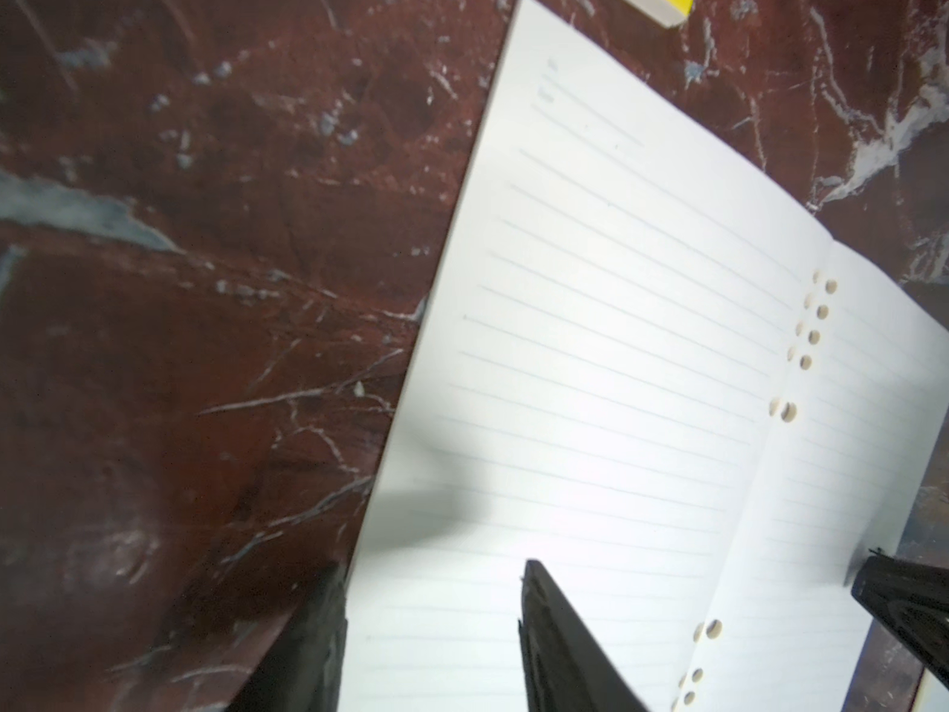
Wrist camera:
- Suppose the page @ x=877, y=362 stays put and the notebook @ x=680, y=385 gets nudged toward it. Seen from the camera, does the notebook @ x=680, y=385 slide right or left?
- right
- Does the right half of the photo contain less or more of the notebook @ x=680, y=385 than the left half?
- more
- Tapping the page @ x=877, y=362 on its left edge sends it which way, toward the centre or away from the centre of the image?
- away from the centre
